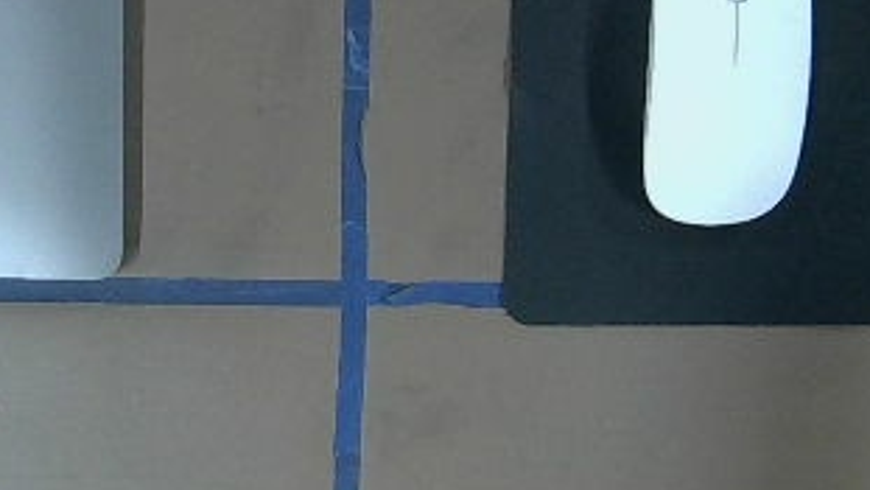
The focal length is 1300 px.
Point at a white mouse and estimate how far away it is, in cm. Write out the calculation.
Pixel: (731, 46)
Edges: (650, 64), (810, 73)
Size in pixels = √((810 - 650)² + (73 - 64)²) = 160 px
Physical size ≈ 5.8 cm
Depth = focal length · physical size / size in pixels = 1300 · 5.8 / 160 = 47.1 cm
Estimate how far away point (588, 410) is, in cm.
51.0
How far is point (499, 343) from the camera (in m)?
0.504
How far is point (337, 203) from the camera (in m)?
0.494
